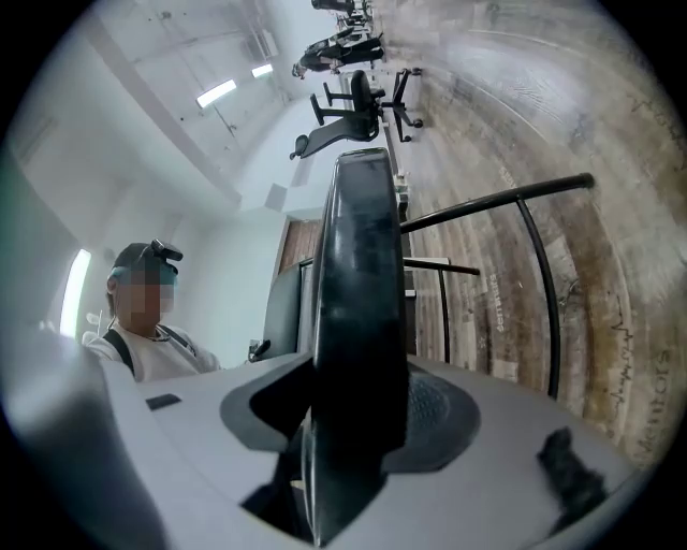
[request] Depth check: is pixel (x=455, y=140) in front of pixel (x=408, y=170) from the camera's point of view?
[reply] Yes
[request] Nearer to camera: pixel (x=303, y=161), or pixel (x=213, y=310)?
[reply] pixel (x=213, y=310)
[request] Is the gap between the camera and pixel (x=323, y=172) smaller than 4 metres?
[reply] Yes
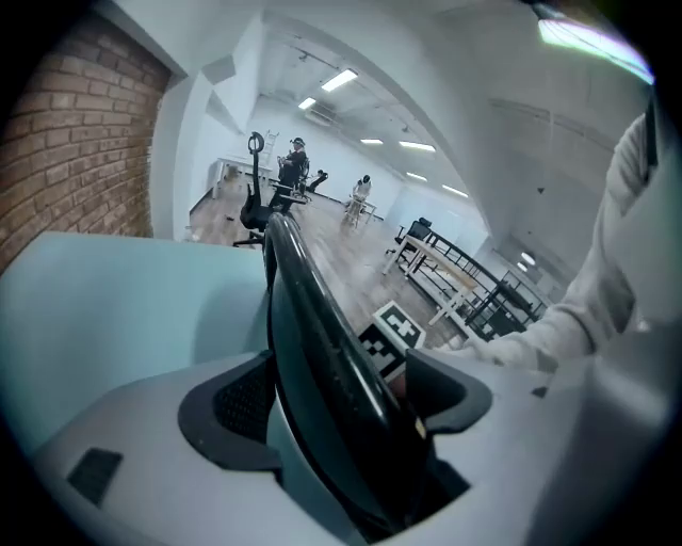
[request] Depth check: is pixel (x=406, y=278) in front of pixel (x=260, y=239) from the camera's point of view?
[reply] No
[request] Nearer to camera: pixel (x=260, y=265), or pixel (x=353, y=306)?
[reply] pixel (x=260, y=265)
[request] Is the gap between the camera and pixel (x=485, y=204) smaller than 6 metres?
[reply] Yes
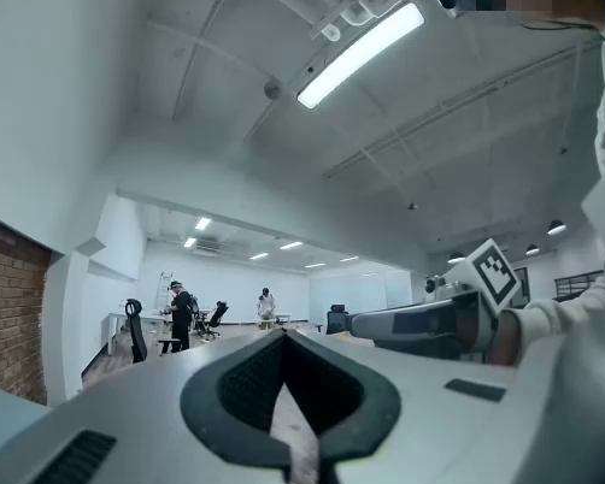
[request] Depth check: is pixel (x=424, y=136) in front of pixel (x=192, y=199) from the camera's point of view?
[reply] No
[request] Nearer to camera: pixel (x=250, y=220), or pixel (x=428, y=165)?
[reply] pixel (x=250, y=220)
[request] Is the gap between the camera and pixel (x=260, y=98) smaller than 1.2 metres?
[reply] No
